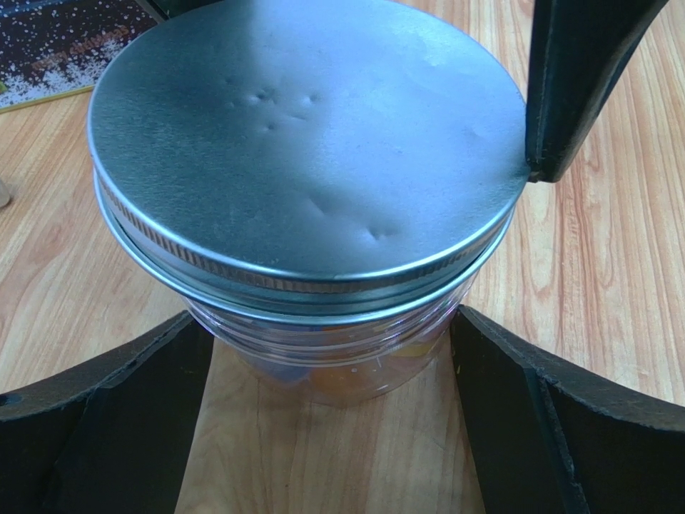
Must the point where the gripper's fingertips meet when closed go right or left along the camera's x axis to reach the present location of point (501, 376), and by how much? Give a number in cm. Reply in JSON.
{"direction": "right", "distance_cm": 3.9}

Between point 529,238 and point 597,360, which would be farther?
point 529,238

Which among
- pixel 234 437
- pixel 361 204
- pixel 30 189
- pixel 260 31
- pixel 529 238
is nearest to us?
pixel 361 204

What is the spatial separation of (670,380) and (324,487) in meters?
0.11

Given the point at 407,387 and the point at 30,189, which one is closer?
the point at 407,387

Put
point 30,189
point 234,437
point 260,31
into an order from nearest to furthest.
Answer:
point 260,31 → point 234,437 → point 30,189

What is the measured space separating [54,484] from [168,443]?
1.78 inches

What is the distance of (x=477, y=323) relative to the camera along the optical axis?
124mm

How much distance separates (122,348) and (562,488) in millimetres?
91

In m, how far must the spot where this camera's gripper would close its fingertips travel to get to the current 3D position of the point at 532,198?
0.09

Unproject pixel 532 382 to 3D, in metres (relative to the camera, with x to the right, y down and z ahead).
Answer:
(0.036, 0.024, 0.088)

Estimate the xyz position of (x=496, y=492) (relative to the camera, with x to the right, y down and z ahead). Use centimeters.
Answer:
(3.5, 5.4, 10.6)

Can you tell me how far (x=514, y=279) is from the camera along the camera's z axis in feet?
0.53

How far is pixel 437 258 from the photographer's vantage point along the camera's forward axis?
6.8 cm

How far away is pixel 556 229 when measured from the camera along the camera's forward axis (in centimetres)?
16.9

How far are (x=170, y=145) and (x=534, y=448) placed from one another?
8.5cm

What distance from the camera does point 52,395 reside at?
0.246 ft

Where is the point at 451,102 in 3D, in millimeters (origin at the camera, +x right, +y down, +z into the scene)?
(20, -29, 87)

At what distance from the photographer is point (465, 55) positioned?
0.311ft

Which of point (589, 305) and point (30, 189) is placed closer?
point (589, 305)

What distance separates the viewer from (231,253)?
0.216ft

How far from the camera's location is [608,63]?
5.7 centimetres

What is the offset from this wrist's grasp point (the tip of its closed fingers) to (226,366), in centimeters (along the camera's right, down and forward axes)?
(-3.5, 1.6, 0.3)

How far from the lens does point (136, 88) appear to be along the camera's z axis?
84 mm

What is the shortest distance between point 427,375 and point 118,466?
93 mm

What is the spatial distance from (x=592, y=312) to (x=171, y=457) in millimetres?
134

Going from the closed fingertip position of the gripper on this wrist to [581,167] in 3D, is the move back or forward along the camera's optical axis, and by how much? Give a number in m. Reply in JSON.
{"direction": "forward", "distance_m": 0.033}
